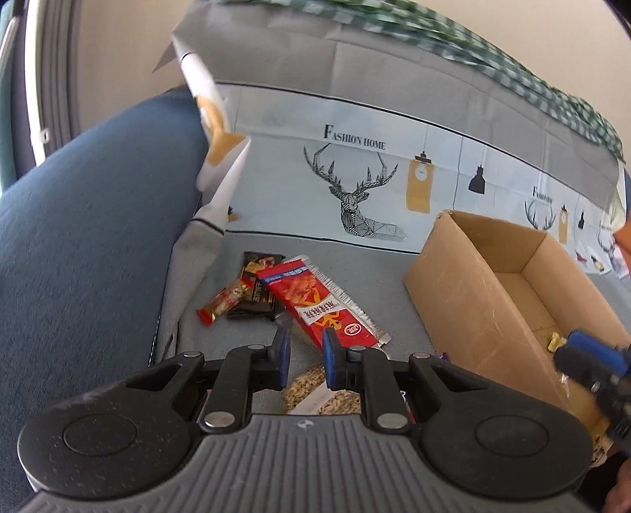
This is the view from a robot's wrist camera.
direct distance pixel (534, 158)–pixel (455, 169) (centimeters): 31.1
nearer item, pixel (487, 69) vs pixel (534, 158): pixel (487, 69)
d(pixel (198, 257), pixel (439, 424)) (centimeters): 28.2
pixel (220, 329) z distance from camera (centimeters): 29.8
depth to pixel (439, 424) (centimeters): 5.6
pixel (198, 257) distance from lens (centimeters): 29.3
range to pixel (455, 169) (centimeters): 57.4
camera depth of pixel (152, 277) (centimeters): 22.2
